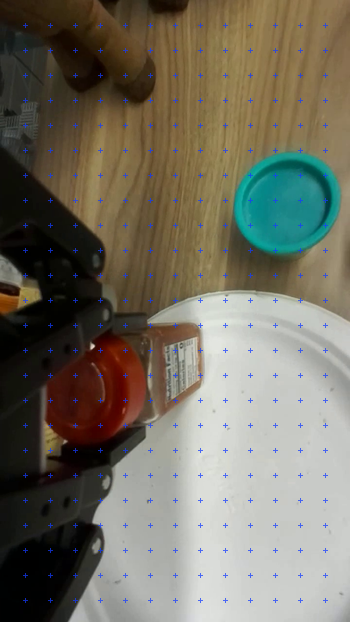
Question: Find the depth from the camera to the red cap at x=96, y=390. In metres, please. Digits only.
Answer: 0.131

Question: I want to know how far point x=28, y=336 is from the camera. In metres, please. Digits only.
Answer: 0.087

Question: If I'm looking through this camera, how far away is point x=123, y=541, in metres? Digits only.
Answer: 0.242

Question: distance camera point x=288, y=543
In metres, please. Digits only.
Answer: 0.213

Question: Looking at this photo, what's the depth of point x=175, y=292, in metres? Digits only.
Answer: 0.249

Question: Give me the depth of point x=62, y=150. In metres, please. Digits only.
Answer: 0.287

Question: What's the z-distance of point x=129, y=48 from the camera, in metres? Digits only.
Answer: 0.234

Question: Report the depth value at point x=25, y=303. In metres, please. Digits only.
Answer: 0.198

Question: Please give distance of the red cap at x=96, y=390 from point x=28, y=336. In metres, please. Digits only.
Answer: 0.050

